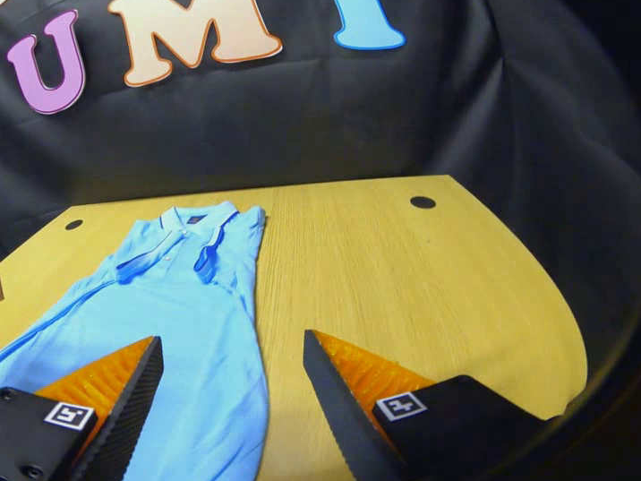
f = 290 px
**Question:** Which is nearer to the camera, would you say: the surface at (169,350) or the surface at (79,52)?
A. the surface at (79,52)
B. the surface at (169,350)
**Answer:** B. the surface at (169,350)

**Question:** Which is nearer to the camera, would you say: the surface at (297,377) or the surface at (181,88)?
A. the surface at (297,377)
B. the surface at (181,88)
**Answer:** A. the surface at (297,377)

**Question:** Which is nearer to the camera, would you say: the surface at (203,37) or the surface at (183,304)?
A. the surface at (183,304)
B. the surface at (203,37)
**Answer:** A. the surface at (183,304)

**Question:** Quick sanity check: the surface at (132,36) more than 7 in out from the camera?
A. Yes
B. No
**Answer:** A. Yes

